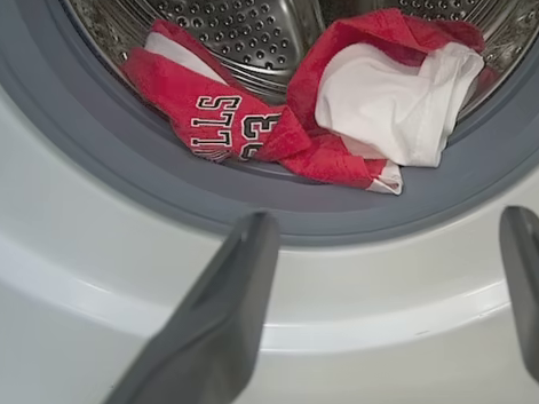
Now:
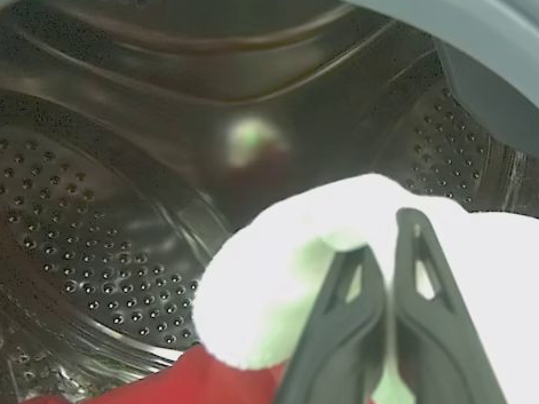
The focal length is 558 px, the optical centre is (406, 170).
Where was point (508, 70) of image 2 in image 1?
out of view
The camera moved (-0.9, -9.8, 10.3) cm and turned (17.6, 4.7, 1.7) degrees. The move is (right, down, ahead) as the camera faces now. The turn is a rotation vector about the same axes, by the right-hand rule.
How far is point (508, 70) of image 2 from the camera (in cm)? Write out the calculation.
In image 1: out of view, so can't triangulate
Depth by eye: about 15.3 cm
